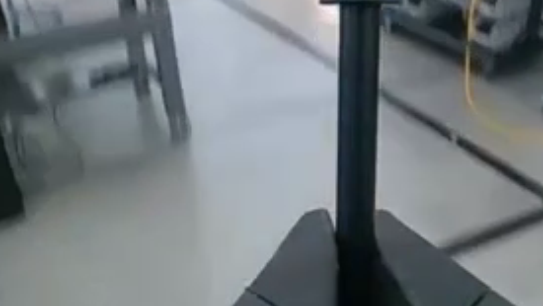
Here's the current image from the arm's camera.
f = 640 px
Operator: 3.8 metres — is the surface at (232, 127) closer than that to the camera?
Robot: Yes.
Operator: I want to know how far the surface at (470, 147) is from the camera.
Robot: 2.50 metres.
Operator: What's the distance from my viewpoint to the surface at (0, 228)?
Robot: 2.22 metres.
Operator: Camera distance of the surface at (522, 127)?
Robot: 2.62 metres.
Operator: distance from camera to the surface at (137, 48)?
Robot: 2.75 metres.
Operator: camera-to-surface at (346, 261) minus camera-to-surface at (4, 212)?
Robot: -2.14 metres.
